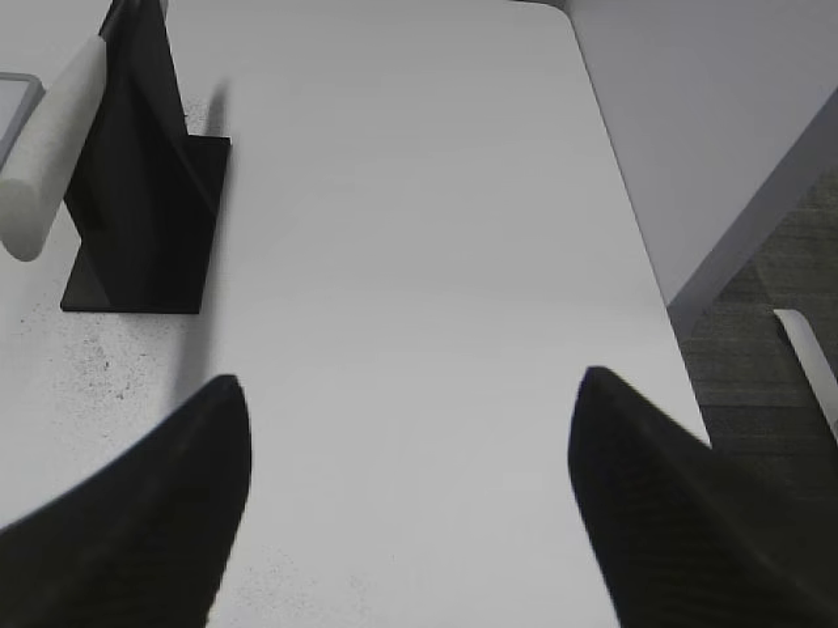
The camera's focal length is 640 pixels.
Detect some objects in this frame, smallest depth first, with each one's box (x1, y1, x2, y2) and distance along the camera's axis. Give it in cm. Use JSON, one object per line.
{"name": "white cylindrical tube", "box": [0, 35, 107, 260], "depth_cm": 24.8}
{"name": "black metal stand", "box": [62, 0, 230, 314], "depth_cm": 36.8}
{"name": "gray flat device", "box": [0, 72, 43, 167], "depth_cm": 48.1}

